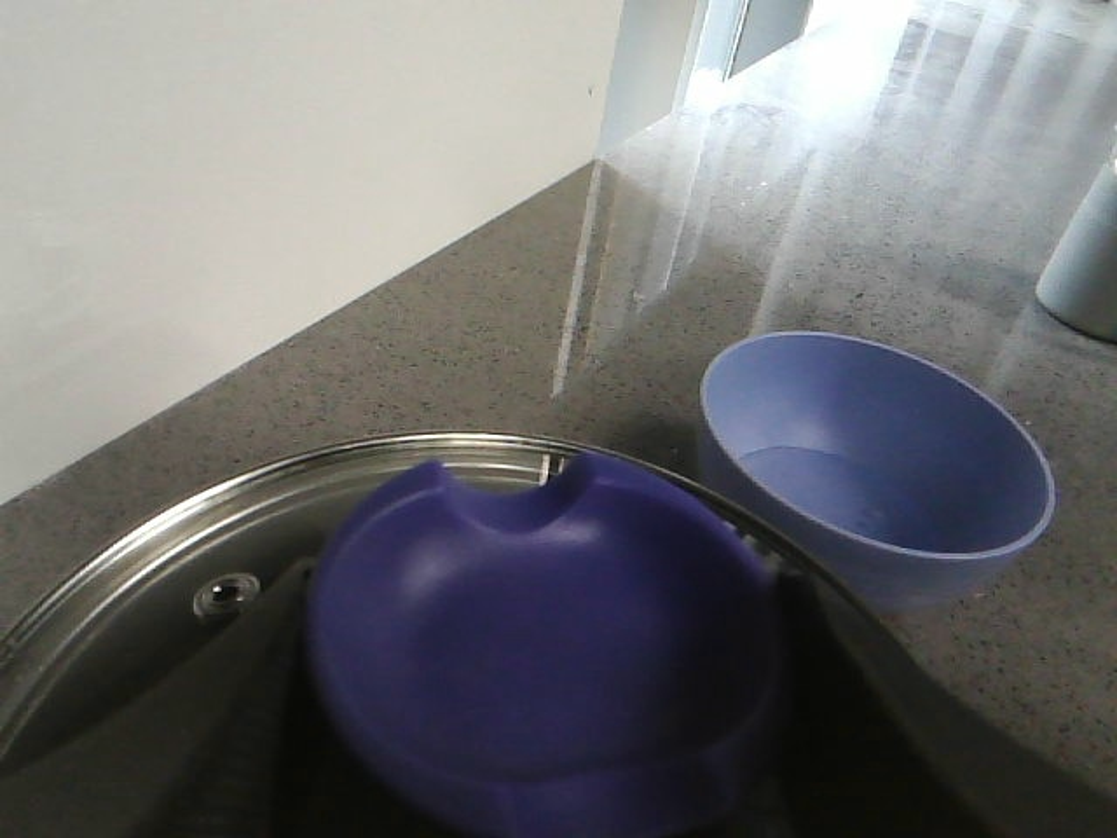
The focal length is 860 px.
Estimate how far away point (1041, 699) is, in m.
0.35
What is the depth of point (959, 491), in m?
0.40
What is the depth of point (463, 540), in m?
0.10
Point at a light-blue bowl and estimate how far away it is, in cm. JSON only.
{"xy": [866, 453], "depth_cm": 42.7}
